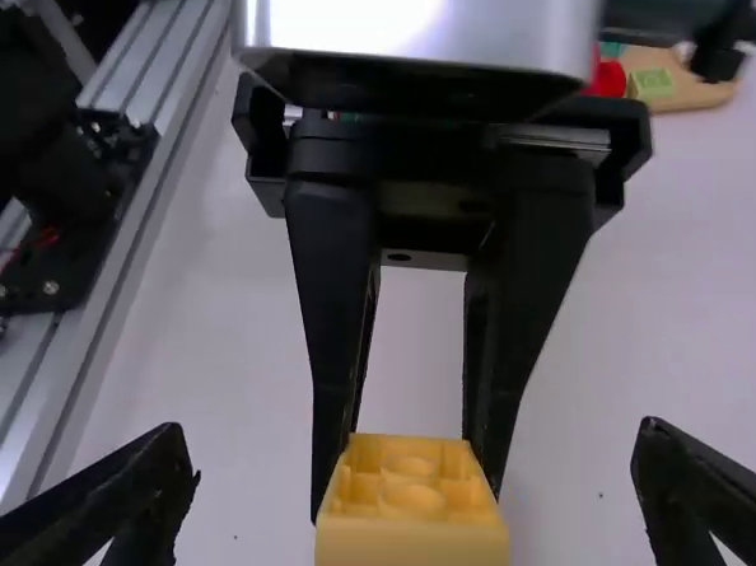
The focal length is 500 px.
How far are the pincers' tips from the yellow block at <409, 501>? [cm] 0.9
